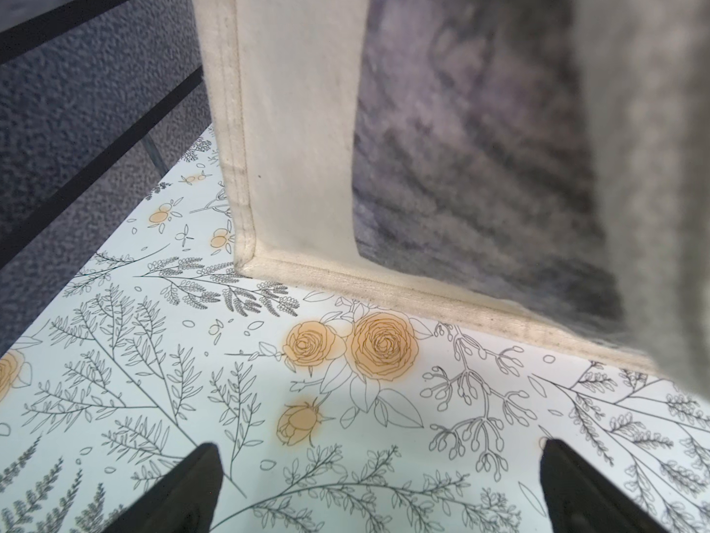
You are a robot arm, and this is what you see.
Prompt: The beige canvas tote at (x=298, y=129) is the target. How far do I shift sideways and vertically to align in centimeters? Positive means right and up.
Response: (-3.1, 7.5)

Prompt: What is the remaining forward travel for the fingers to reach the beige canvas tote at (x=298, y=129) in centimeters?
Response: 8.0

